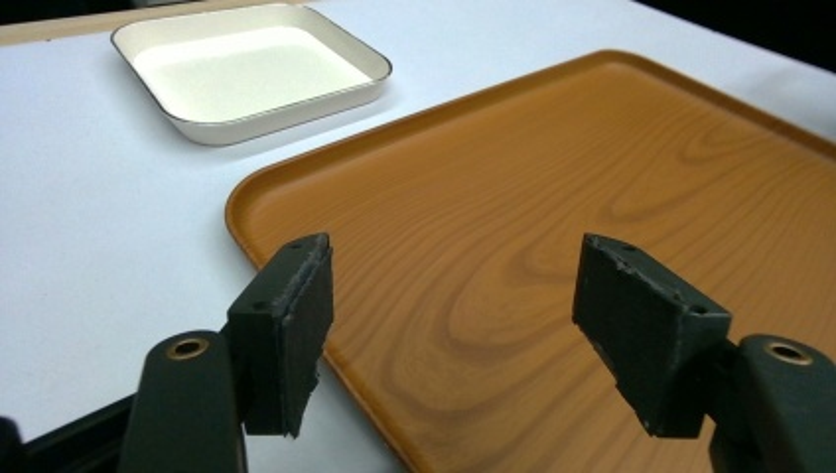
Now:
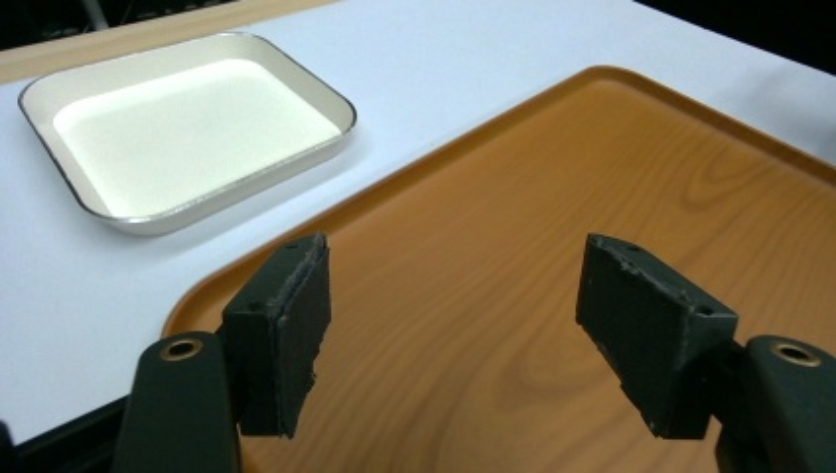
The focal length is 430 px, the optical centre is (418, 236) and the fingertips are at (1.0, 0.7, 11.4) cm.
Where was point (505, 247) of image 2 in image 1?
[515, 176]
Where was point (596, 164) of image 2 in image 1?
[602, 124]
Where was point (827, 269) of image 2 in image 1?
[811, 215]
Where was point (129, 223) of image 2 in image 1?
[198, 127]
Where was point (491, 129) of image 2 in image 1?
[505, 90]
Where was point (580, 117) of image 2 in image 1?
[590, 88]
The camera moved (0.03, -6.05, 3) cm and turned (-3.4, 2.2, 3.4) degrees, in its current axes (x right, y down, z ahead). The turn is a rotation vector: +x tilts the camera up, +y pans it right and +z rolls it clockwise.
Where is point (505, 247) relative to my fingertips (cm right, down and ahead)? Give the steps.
Same point in image 1: (515, 176)
Lens distortion: small
With the camera's turn undone = (515, 176) rotated by (3.4, -2.2, -3.4) degrees = (494, 145)
Parallax in y = 145 − 247 = -102 px
Pixels from centre = 145 − 236 = -91 px
Depth = (focal length × move down − pixels from centre × move ahead) ÷ parallax = (430 × (-6.05) − (-91) × 3) ÷ (-102) = (-2601.5 − (-273)) ÷ (-102) = -2328.5 ÷ (-102) = 22.8 cm
Right of the camera = (x − centre x) × depth ÷ focal length = (505 − 418) × 22.8 ÷ 430 = 4.6 cm
Down from the camera = (y − centre y) × depth ÷ focal length = (247 − 236) × 22.8 ÷ 430 = 0.6 cm
Offset = (right, down, depth) − fingertips = (4.6, 0.6, 22.8) − (1.0, 0.7, 11.4) = (3.6, -0.1, 11.4) cm
Between the fingers? no
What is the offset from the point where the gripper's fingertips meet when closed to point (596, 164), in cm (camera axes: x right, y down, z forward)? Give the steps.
Same point in image 1: (602, 124)
Lens distortion: small
With the camera's turn undone = (602, 124) rotated by (3.4, -2.2, -3.4) degrees = (578, 88)
Parallax in y = 88 − 164 = -76 px
Pixels from centre = 88 − 236 = -148 px
Depth = (focal length × move down − pixels from centre × move ahead) ÷ parallax = (430 × (-6.05) − (-148) × 3) ÷ (-76) = (-2601.5 − (-444)) ÷ (-76) = -2157.5 ÷ (-76) = 28.4 cm
Right of the camera = (x − centre x) × depth ÷ focal length = (596 − 418) × 28.4 ÷ 430 = 11.8 cm
Down from the camera = (y − centre y) × depth ÷ focal length = (164 − 236) × 28.4 ÷ 430 = -4.8 cm
Offset = (right, down, depth) − fingertips = (11.8, -4.8, 28.4) − (1.0, 0.7, 11.4) = (10.8, -5.5, 17.0) cm
Between the fingers? no
